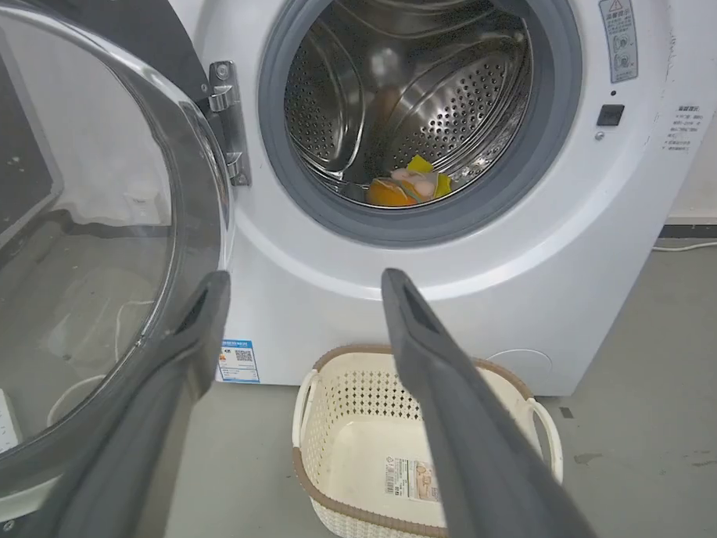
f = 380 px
The surface at column 308, row 345 is how far from the camera? Answer in a sentence.
Measured from the camera, the surface at column 308, row 345 is 606 mm away.
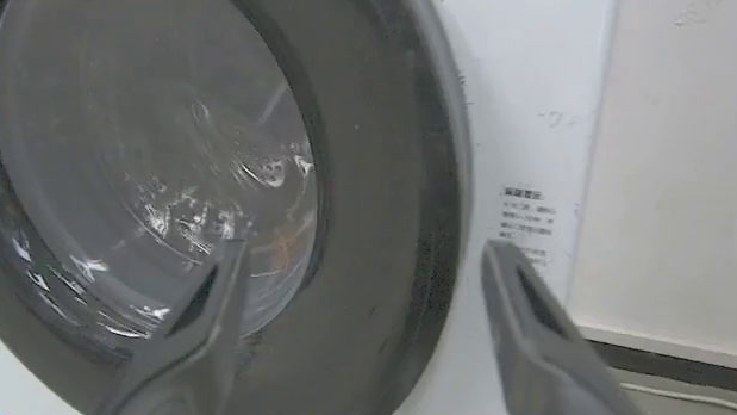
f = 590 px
The surface at column 547, row 155 is how far from the camera? Answer in a sentence.
Measured from the camera, the surface at column 547, row 155 is 316 mm away.
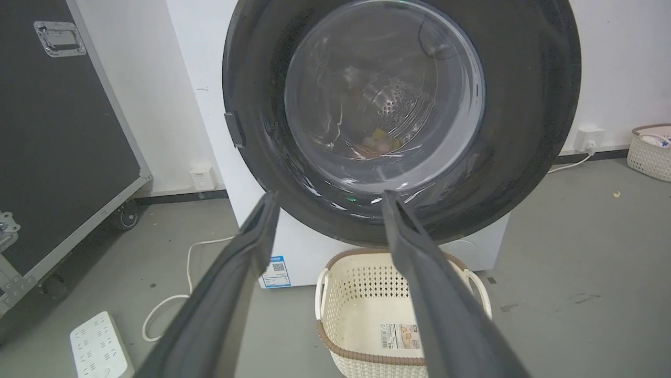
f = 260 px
The surface at column 268, row 167 is how far from the camera? Answer in a sentence.
Measured from the camera, the surface at column 268, row 167 is 471 mm away.
